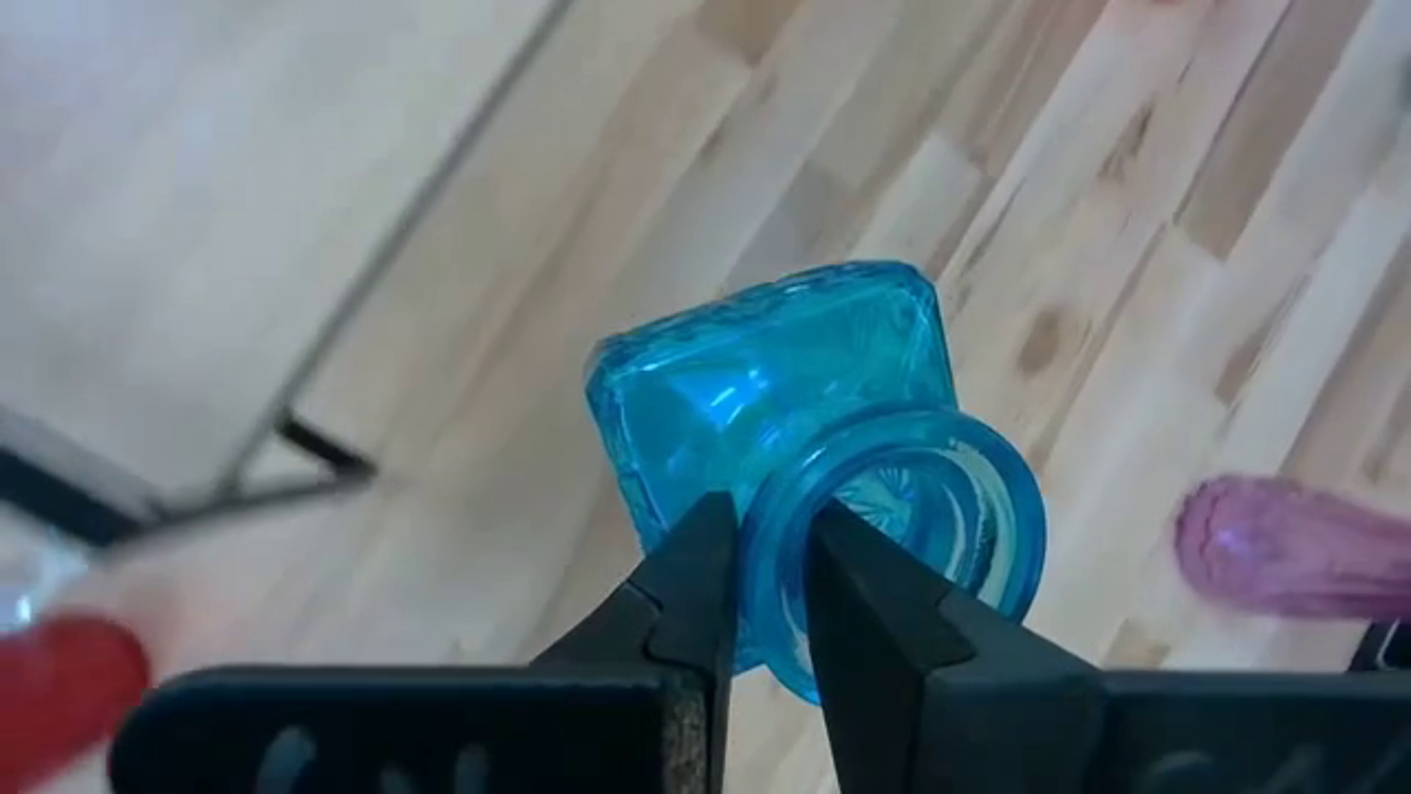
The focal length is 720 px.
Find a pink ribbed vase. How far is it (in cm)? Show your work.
Pixel: (1286, 552)
Endpoints: (1289, 613), (1301, 488)
Apparent size = √((1301 - 1289)² + (613 - 488)²) = 126 px
Physical size ≈ 6.2 cm
Distance = focal length · physical size / apparent size = 720 · 6.2 / 126 = 35.4 cm
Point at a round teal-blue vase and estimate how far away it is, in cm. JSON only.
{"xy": [772, 398], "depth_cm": 11.7}
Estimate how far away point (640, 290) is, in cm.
33.0
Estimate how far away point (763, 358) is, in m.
0.12
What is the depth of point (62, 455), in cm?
15.9
